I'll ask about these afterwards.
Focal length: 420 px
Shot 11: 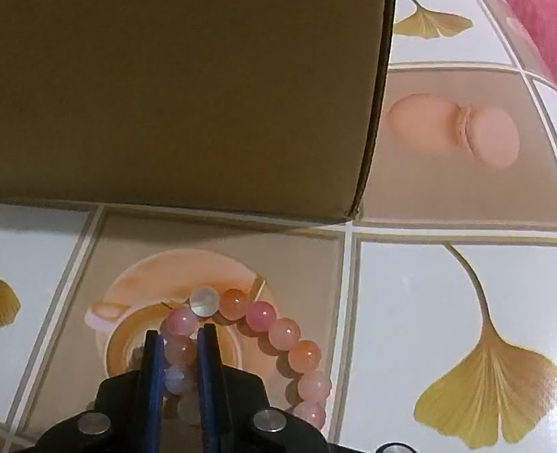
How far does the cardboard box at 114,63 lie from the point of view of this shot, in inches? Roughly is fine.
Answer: 4 in.
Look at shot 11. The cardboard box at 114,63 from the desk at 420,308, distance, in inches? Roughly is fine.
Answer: 5 in.
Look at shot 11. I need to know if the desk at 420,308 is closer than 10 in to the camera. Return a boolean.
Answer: True
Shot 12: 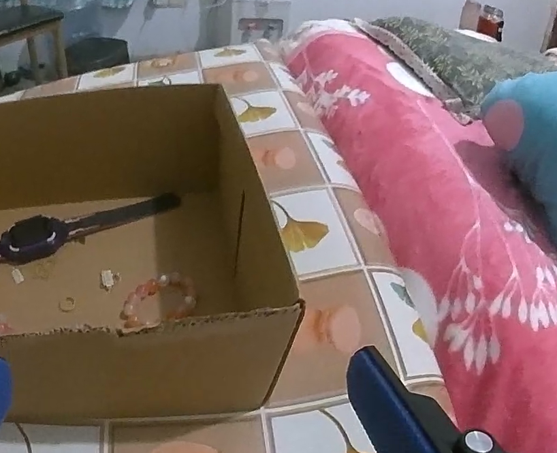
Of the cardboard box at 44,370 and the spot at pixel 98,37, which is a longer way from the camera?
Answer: The spot at pixel 98,37.
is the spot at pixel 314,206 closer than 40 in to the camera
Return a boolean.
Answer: True
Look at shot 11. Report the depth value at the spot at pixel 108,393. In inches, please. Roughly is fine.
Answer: 3 in.
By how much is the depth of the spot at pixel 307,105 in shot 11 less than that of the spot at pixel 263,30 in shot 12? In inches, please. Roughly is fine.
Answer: 61 in.
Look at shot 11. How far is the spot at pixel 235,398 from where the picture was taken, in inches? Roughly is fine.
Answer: 3 in.
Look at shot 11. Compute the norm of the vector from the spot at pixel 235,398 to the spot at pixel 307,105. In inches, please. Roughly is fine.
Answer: 3 in.
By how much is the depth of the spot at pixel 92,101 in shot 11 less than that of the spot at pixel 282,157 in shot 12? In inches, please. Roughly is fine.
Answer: 12 in.
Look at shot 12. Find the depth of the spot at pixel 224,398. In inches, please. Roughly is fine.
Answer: 9 in.
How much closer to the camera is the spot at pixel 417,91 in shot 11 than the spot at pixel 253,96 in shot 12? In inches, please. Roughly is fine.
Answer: 13 in.
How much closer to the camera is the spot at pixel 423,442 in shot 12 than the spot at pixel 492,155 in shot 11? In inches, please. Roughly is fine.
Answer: 3 in.
